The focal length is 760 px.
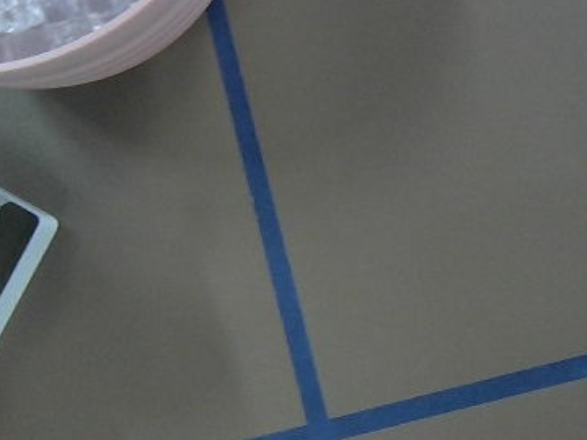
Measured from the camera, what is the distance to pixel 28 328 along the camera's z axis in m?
0.37

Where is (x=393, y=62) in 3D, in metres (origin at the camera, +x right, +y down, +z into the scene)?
(0.047, -0.075, 0.357)

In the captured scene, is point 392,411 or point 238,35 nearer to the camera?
point 392,411

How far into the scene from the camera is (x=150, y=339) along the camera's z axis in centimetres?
35.9

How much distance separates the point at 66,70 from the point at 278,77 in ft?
0.34

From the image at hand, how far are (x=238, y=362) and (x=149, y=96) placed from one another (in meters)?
0.14

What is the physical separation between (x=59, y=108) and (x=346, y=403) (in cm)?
19.8

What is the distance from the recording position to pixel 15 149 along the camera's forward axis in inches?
15.20

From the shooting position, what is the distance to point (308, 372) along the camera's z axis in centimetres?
34.3

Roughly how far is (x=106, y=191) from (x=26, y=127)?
5.3 centimetres

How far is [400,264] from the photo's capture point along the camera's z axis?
13.49 inches

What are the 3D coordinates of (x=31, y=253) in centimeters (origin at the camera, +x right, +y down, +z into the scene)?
(-12.0, 1.6, 36.9)

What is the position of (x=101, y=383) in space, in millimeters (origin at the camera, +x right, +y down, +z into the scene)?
(-87, 75, 361)

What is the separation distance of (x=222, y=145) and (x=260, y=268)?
0.06 metres

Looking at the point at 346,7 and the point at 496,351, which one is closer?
the point at 496,351

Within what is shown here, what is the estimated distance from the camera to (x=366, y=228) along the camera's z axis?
0.35 m

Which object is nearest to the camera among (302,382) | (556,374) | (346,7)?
(556,374)

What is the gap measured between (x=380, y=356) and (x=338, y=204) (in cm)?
7.2

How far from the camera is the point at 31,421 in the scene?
364mm

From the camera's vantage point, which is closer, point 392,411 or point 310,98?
point 392,411

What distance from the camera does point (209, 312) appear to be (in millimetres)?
356

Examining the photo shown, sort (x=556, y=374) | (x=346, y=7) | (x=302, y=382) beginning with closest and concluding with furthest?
(x=556, y=374)
(x=302, y=382)
(x=346, y=7)

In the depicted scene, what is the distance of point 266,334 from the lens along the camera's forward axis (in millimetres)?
349
